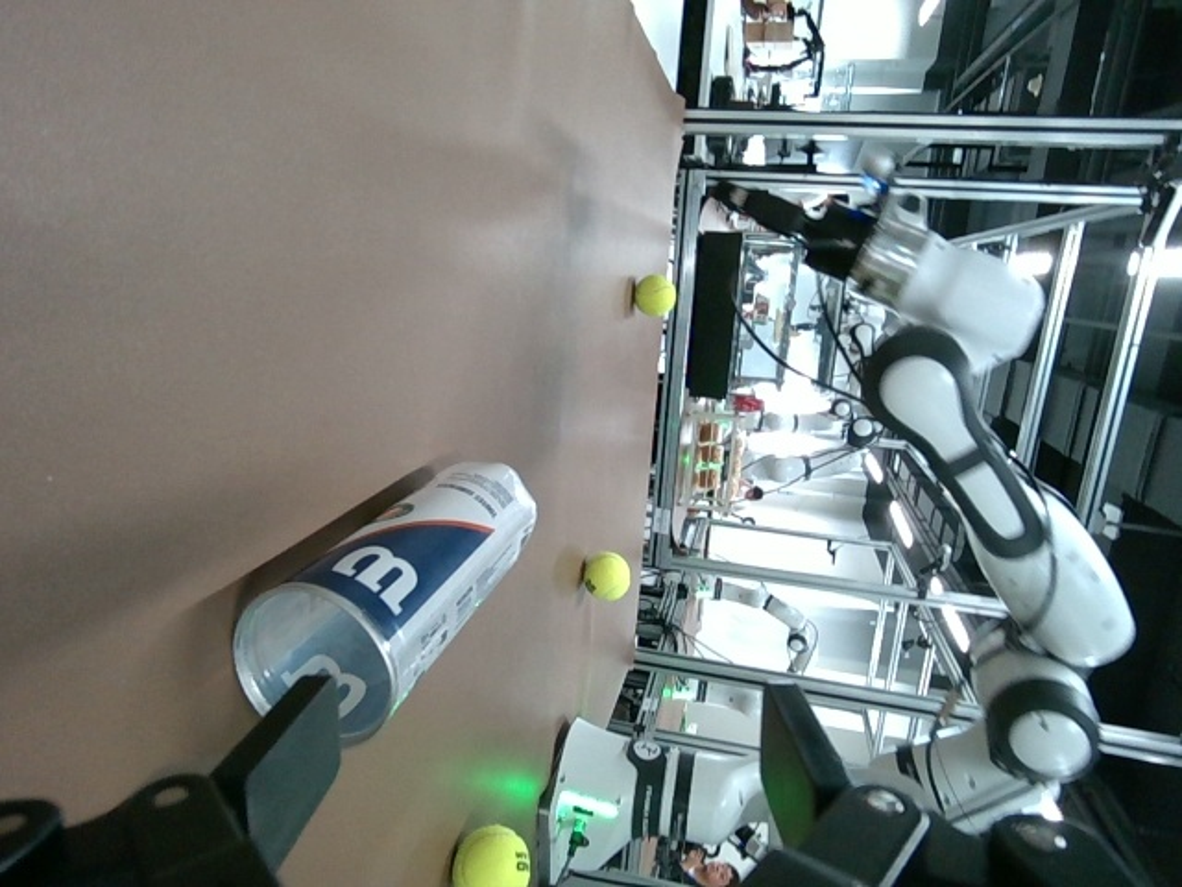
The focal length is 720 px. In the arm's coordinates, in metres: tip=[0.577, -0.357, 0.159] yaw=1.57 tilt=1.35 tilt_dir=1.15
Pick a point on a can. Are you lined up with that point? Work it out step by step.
Can: pixel (386, 601)
Spot straight below the gripper: left of the picture
Error right in the picture: about 0.109 m
Error up in the picture: about -0.075 m
Picture right, in the arm's axes = (cos(yaw), sin(yaw)) = (cos(1.57), sin(1.57)) = (0.001, 1.000)
Picture up, in the arm's axes = (-sin(yaw), cos(yaw)) = (-1.000, 0.001)
Move = error right * picture right + error up * picture up = 0.109 * (0.001, 1.000) + (-0.075) * (-1.000, 0.001) = (0.075, 0.109) m
New position = tip + move = (0.577, -0.357) + (0.075, 0.109) = (0.652, -0.248) m
Distance to move = sqrt(0.075^2 + 0.109^2) = 0.132 m
Lined up (within 0.02 m)? 0.132 >= 0.02, so no
